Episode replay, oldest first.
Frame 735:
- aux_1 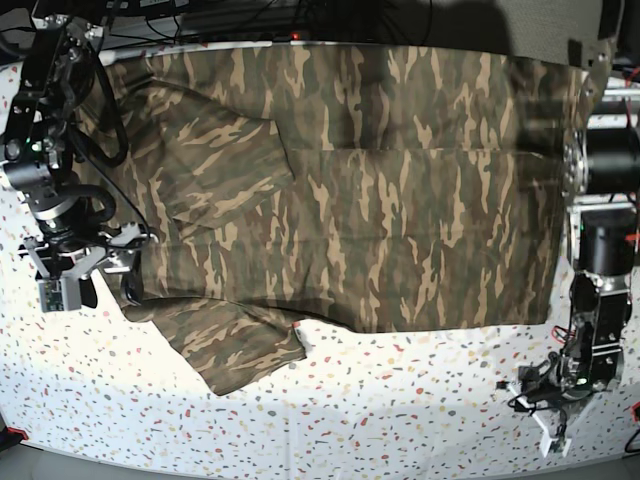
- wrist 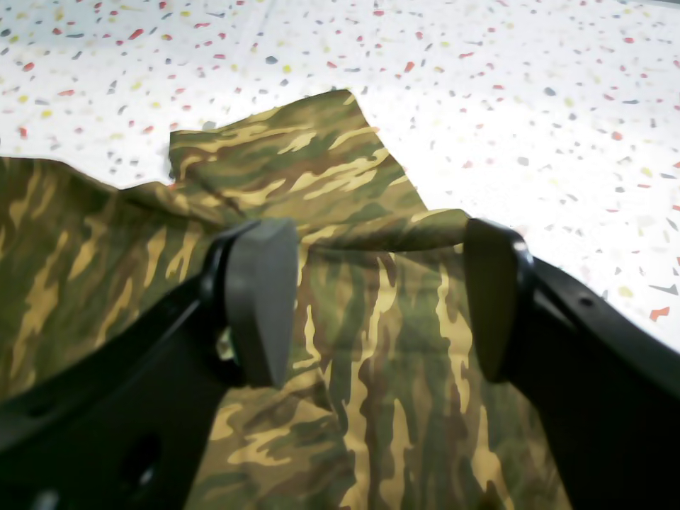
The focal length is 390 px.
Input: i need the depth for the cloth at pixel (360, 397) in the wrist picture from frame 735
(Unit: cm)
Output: The photo places the cloth at pixel (360, 397) in the wrist picture from frame 735 at a depth of 26.4 centimeters.
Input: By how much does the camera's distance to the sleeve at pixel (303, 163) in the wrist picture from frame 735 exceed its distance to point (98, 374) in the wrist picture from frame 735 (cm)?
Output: The depth gap between point (98, 374) in the wrist picture from frame 735 and the farther sleeve at pixel (303, 163) in the wrist picture from frame 735 is 29.0 centimeters.
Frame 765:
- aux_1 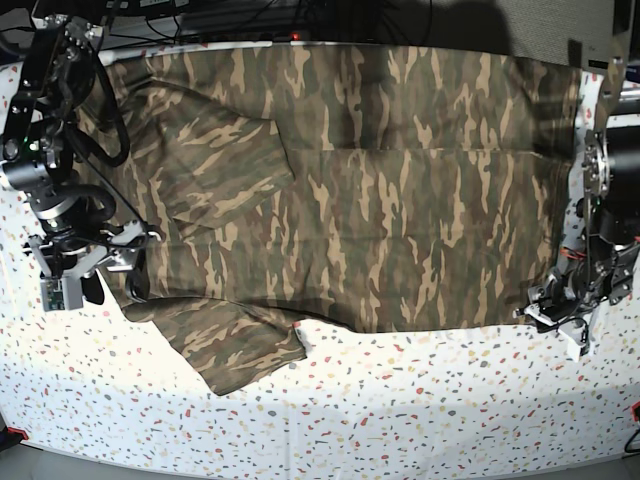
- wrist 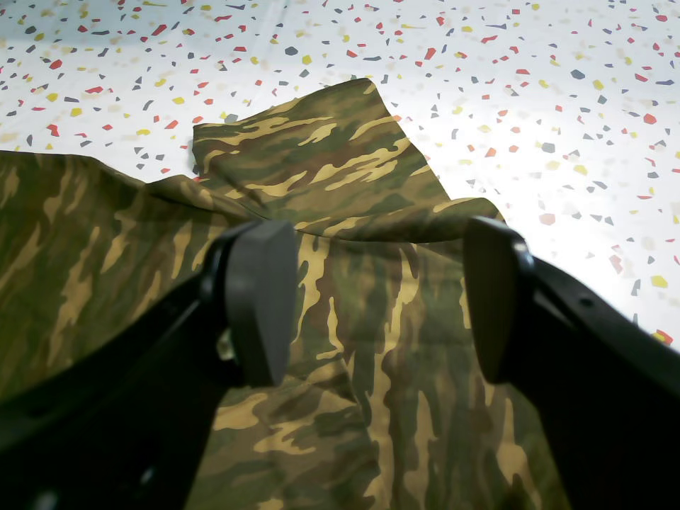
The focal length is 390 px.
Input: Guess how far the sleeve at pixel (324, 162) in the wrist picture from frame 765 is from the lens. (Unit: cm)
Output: The distance from the camera to the sleeve at pixel (324, 162) in the wrist picture from frame 765 is 34.7 centimeters.
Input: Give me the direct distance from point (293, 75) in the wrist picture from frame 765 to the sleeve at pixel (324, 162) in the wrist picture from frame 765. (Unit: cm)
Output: Measured point to point, point (293, 75) in the wrist picture from frame 765 and the sleeve at pixel (324, 162) in the wrist picture from frame 765 are 11.9 centimeters apart.
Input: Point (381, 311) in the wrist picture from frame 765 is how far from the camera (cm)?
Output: The photo places point (381, 311) in the wrist picture from frame 765 at a depth of 28.7 centimeters.
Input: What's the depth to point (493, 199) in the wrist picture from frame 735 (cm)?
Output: From the look of it, point (493, 199) in the wrist picture from frame 735 is 34.5 centimeters from the camera.
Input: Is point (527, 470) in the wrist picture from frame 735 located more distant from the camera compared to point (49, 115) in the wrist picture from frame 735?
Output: no
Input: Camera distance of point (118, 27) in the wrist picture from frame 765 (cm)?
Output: The camera is separated from point (118, 27) in the wrist picture from frame 765 by 43.7 centimeters.
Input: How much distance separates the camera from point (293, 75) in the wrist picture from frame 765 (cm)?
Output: The z-distance from the camera to point (293, 75) in the wrist picture from frame 765 is 40.1 centimeters.
